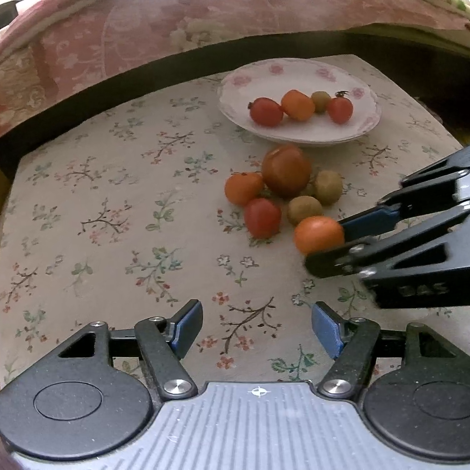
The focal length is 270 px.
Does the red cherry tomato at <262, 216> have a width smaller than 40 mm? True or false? True.
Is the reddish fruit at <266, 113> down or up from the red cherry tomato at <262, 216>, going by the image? Up.
